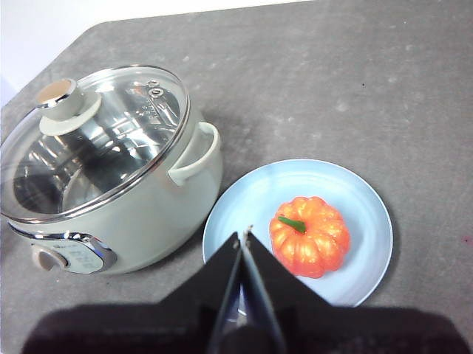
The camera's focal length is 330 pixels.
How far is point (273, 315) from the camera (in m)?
0.07
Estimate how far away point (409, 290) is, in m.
0.31
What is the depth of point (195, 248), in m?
0.40
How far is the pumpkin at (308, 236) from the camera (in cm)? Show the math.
Actual size ~ 7.7 cm
Edge pixels: (292, 199), (324, 273)
Size in the image = sqrt((324 - 292)**2 + (273 - 199)**2) = 81 px
Depth = focal length * actual size / size in the image = 330 * 7.7 / 81 = 31.4 cm
